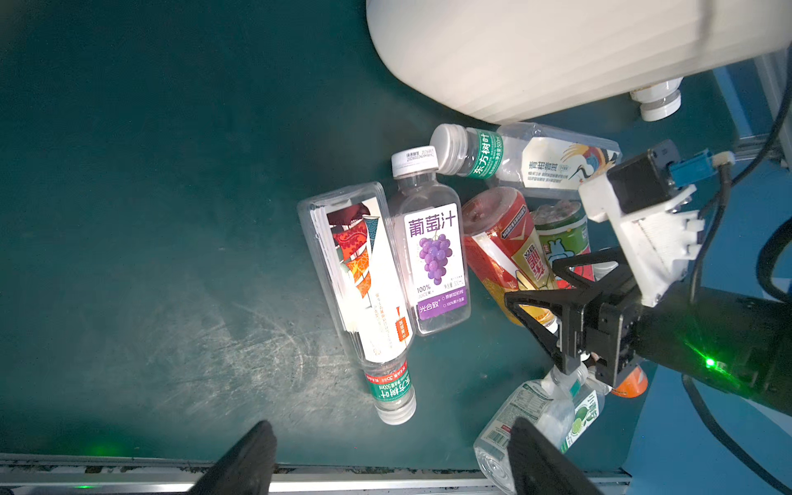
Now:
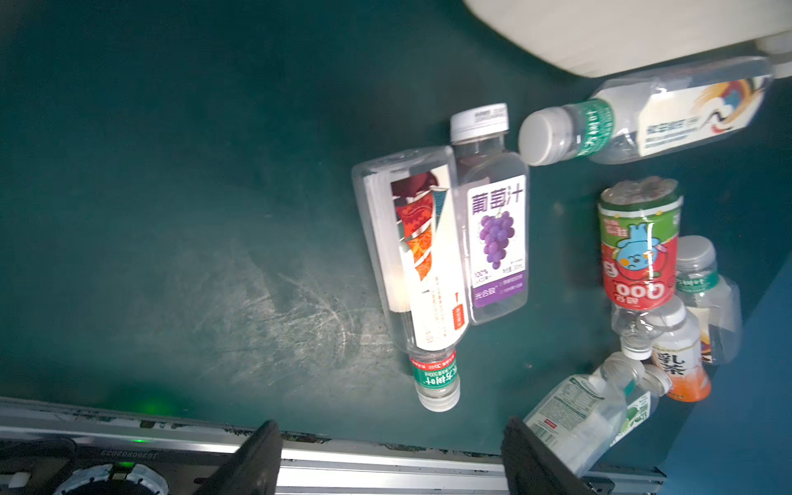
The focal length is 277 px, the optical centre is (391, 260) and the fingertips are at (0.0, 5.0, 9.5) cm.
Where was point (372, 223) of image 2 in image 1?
[322, 251]
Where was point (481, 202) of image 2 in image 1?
[418, 226]
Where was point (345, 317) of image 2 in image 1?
[301, 340]
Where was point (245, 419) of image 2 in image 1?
[202, 454]
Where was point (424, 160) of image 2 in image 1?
[360, 193]
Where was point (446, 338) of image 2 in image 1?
[392, 350]
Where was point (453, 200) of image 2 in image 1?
[385, 226]
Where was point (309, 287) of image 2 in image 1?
[264, 313]
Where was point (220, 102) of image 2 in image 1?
[173, 151]
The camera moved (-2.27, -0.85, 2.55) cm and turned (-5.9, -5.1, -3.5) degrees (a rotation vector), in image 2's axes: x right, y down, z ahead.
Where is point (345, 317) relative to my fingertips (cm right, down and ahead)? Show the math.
Match in image 1: (301, 340)
Lens distortion: small
With the camera's turn undone = (301, 340) rotated by (5.9, 5.1, 3.5) degrees = (326, 304)
Shift in x = 326 - 345 = -19 px
Pixels from centre = 326 - 391 = -65 px
Depth = (focal length * move right - pixels from centre * move ahead) / shift = (277 * (-2.27) - (-65) * 2.55) / (-19) = (-628.79 - (-165.75)) / (-19) = -463.04 / (-19) = 24.4 cm
Right of the camera ≈ -4.1 cm
Down from the camera ≈ 4.6 cm
Offset = (right, down, depth) - fingertips = (-4.1, 4.6, 24.4) - (0.0, 5.0, 9.5) = (-4.1, -0.4, 14.9) cm
Between the fingers? no
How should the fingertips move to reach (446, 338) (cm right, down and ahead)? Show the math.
Match in image 1: (392, 350)
Lens distortion: small
With the camera's turn undone = (392, 350) rotated by (5.9, 5.1, 3.5) degrees = (412, 320)
Shift in x = 412 - 446 = -34 px
Pixels from centre = 412 - 391 = 21 px
Depth = (focal length * move right - pixels from centre * move ahead) / shift = (277 * (-2.27) - 21 * 2.55) / (-34) = (-628.79 - 53.55) / (-34) = -682.34 / (-34) = 20.1 cm
Right of the camera ≈ 4.0 cm
Down from the camera ≈ 5.3 cm
Offset = (right, down, depth) - fingertips = (4.0, 5.3, 20.1) - (0.0, 5.0, 9.5) = (4.0, 0.3, 10.6) cm
Between the fingers? no
